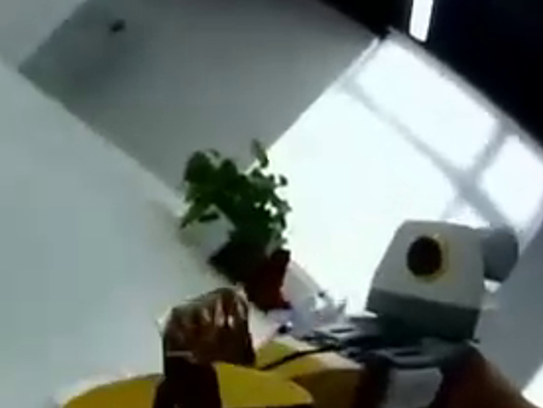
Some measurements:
Input: Could you estimate how far the surface at column 119, row 105 is from the camera?
Output: about 9.9 feet
Input: Does the surface at column 301, row 269 appear closer to the camera than the surface at column 241, row 239 in this picture? Reply YES or NO.
Output: NO
Input: Which of the surface at column 512, row 367 or the surface at column 459, row 93 is the shorter distance from the camera?
Output: the surface at column 512, row 367
Input: How much distance separates the camera from the surface at column 229, row 245?
Output: about 4.1 feet
Input: how far is it the surface at column 301, row 269 to the surface at column 126, row 200
Output: about 6.0 feet
Input: Tell me the distance from the viewpoint to the surface at column 126, row 200.
Output: about 3.0 feet
